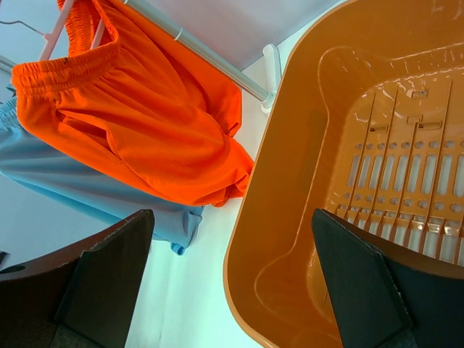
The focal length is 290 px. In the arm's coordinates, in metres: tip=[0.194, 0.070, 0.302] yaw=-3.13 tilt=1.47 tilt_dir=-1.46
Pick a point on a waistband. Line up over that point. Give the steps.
Waistband: pixel (38, 77)
Going straight down, the gripper lands at: (410, 285)
Error right in the image ~ -0.287 m
Error up in the image ~ 0.272 m
Image right, in the arm's axes = (cos(yaw), sin(yaw)) = (cos(-3.13), sin(-3.13)) = (-1.000, -0.012)
Image up, in the arm's axes = (-sin(yaw), cos(yaw)) = (0.012, -1.000)
Move = error right * image right + error up * image up = -0.287 * (-1.000, -0.012) + 0.272 * (0.012, -1.000) = (0.290, -0.269) m
Goal = tip + move = (0.194, 0.070) + (0.290, -0.269) = (0.484, -0.199) m
Distance to move = sqrt(0.290**2 + (-0.269)**2) = 0.396 m
Lined up already (within 0.02 m)? 0.396 >= 0.02, so no
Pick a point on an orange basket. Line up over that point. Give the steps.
Orange basket: pixel (363, 144)
Going straight down, the gripper lands at: (410, 285)
Error right in the image ~ -0.002 m
Error up in the image ~ 0.197 m
Image right, in the arm's axes = (cos(yaw), sin(yaw)) = (cos(-3.13), sin(-3.13)) = (-1.000, -0.012)
Image up, in the arm's axes = (-sin(yaw), cos(yaw)) = (0.012, -1.000)
Move = error right * image right + error up * image up = -0.002 * (-1.000, -0.012) + 0.197 * (0.012, -1.000) = (0.004, -0.197) m
Goal = tip + move = (0.194, 0.070) + (0.004, -0.197) = (0.198, -0.127) m
Distance to move = sqrt(0.004**2 + (-0.197)**2) = 0.197 m
Lined up already (within 0.02 m)? 0.197 >= 0.02, so no
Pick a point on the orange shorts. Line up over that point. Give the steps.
Orange shorts: pixel (134, 106)
Going straight down, the gripper lands at: (410, 285)
Error right in the image ~ -0.287 m
Error up in the image ~ 0.315 m
Image right, in the arm's axes = (cos(yaw), sin(yaw)) = (cos(-3.13), sin(-3.13)) = (-1.000, -0.012)
Image up, in the arm's axes = (-sin(yaw), cos(yaw)) = (0.012, -1.000)
Move = error right * image right + error up * image up = -0.287 * (-1.000, -0.012) + 0.315 * (0.012, -1.000) = (0.291, -0.312) m
Goal = tip + move = (0.194, 0.070) + (0.291, -0.312) = (0.485, -0.242) m
Distance to move = sqrt(0.291**2 + (-0.312)**2) = 0.427 m
Lined up already (within 0.02 m)? 0.427 >= 0.02, so no
